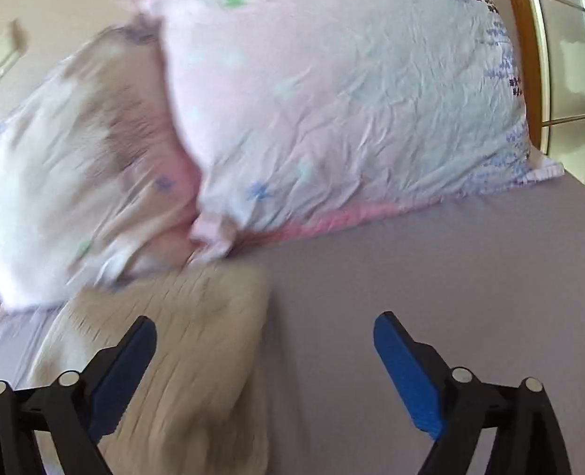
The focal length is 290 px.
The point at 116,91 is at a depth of 0.258 meters.
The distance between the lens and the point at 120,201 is 0.291 meters.
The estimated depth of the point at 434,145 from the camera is 0.247 meters.
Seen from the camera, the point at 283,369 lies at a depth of 0.199 meters.
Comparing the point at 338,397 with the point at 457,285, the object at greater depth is the point at 457,285.
